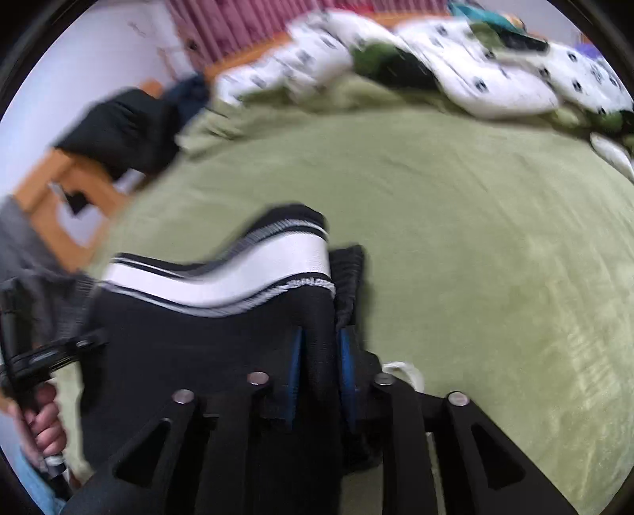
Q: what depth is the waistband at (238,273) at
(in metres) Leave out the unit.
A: 0.152
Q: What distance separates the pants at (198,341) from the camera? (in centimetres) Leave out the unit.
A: 14.7
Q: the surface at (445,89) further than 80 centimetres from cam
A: no
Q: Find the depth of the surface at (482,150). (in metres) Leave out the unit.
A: 0.281
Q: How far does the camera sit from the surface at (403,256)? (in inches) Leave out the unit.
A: 8.5
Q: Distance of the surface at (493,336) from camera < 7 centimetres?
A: no
